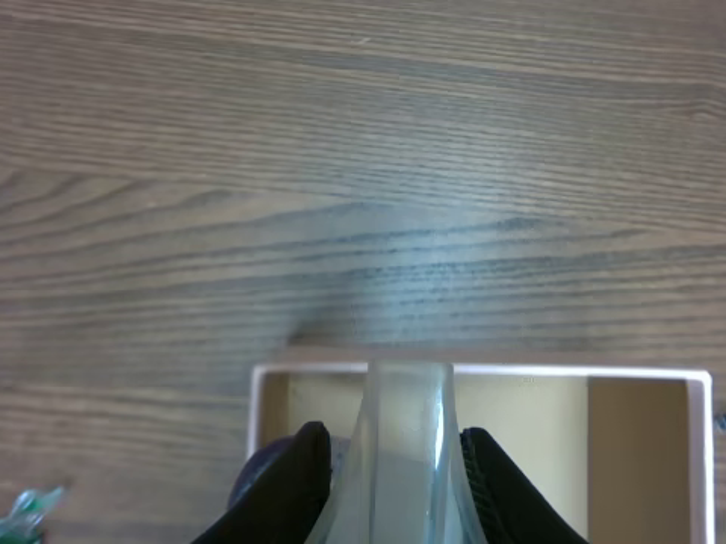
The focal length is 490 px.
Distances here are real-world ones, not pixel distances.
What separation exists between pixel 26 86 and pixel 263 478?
12.58 inches

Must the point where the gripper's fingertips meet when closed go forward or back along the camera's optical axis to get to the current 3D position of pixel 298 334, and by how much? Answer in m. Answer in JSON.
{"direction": "forward", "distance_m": 0.196}

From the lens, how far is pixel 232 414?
0.286 m

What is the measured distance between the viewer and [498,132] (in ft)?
0.993

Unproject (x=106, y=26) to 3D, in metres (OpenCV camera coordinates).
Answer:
(-0.151, -0.146, 0.302)

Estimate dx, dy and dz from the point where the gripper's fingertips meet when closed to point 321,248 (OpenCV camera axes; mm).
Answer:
(-31, -48, 200)

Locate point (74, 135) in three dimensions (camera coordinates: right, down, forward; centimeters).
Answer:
(-16.6, -7.9, 29.6)

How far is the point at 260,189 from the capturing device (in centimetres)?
29.7

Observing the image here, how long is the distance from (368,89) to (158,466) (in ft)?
0.825

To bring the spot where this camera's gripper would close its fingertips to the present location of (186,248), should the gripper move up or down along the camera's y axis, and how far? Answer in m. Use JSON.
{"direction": "up", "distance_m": 0.048}

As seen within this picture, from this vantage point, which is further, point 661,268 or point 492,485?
point 661,268

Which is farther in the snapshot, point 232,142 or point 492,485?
point 232,142

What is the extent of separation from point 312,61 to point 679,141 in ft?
0.793

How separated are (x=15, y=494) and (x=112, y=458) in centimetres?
5.3

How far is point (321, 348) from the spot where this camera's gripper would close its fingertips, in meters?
0.197

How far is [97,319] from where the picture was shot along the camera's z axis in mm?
289

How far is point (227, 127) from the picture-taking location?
0.299 meters

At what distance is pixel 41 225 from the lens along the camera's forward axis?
0.292 metres

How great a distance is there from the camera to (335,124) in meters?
0.301

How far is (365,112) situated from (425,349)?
0.488 ft

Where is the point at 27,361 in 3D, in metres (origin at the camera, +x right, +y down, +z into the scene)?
(-0.185, 0.050, 0.286)

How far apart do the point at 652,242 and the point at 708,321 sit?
62 millimetres

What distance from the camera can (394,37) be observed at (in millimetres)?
305

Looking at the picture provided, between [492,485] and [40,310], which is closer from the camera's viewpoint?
[492,485]

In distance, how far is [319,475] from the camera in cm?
8.0
